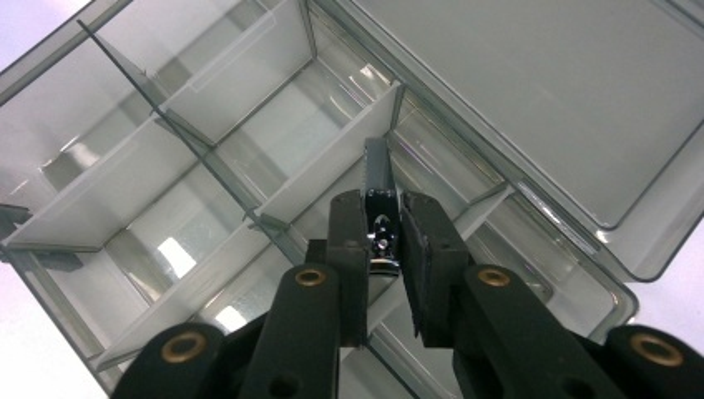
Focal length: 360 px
[request] Find a small metal nail clipper. Give the pixel, then the depth in centimeters.
[reply] 379,218, 9.5 centimetres
